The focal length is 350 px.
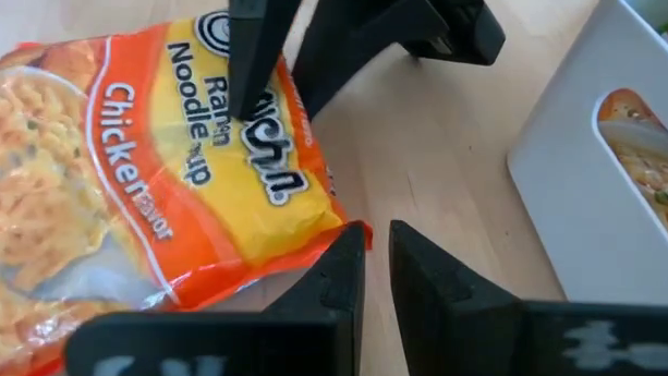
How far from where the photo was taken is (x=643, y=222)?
0.10 m

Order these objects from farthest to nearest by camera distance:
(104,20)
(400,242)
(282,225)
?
(104,20) > (282,225) > (400,242)

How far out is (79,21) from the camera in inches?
7.61

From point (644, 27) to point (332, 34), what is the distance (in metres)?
0.10

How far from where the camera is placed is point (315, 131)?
0.17 metres

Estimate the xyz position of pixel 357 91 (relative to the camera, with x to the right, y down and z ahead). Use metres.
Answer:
(0.013, -0.052, 0.188)

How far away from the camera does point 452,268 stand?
7.4 centimetres

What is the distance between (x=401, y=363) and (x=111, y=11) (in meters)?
0.23

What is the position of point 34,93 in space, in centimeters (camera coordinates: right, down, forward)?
(-11.0, -3.5, 13.0)

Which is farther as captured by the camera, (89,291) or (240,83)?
(240,83)

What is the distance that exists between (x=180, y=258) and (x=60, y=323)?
38 mm

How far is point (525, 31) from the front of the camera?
0.792 ft

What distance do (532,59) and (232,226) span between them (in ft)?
0.70

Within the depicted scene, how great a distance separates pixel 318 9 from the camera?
0.16 metres

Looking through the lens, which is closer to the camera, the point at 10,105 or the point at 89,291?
the point at 89,291

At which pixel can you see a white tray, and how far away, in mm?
(599,176), 117 mm

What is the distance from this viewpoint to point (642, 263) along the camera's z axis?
106 mm

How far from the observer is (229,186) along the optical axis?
4.82 inches
